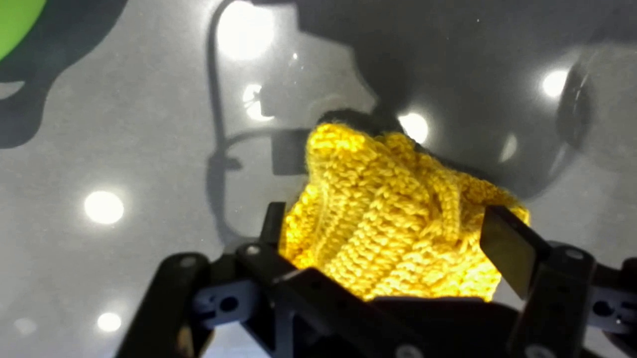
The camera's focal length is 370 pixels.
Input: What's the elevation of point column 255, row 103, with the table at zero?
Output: Point column 255, row 103 is 0.0cm above the table.
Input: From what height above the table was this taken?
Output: The camera is 22.2cm above the table.
